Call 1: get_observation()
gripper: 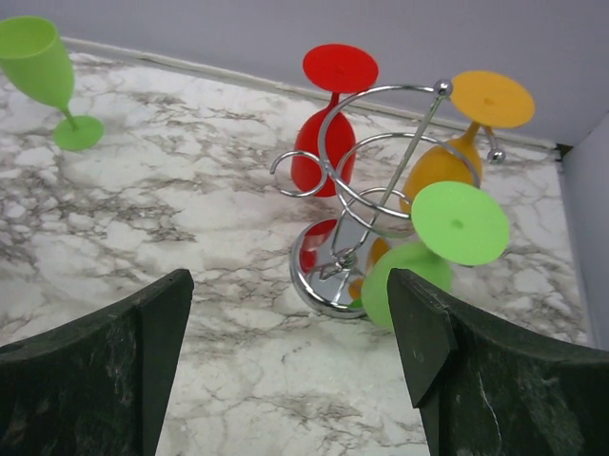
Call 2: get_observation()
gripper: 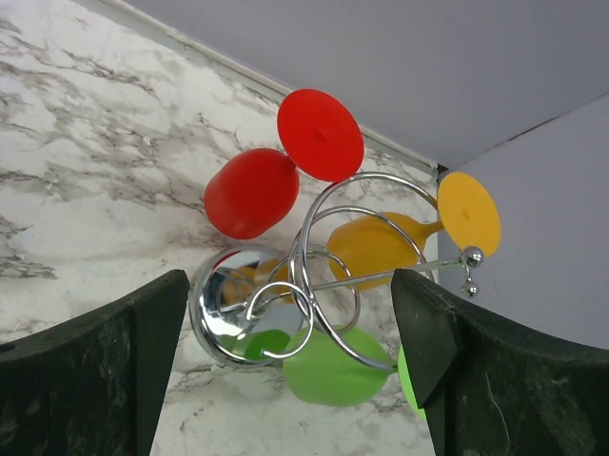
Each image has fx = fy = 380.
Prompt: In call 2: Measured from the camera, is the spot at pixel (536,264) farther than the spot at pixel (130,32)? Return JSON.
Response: {"result": true}

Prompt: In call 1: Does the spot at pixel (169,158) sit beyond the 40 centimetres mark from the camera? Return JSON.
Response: {"result": true}

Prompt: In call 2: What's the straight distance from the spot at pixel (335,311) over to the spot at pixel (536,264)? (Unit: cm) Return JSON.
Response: {"result_cm": 31.9}

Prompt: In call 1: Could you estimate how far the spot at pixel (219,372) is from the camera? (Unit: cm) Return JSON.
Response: {"result_cm": 43.9}

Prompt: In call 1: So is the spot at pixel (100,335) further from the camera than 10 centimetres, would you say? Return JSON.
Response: {"result": false}

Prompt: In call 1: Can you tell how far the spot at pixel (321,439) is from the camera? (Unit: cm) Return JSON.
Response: {"result_cm": 41.4}

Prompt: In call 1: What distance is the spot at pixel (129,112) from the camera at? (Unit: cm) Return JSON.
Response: {"result_cm": 62.9}

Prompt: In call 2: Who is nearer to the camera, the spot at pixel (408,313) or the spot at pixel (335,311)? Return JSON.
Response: {"result": "spot at pixel (408,313)"}

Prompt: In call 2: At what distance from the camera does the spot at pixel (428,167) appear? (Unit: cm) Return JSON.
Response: {"result_cm": 73.8}

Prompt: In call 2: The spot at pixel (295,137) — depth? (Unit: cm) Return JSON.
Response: {"result_cm": 26.4}

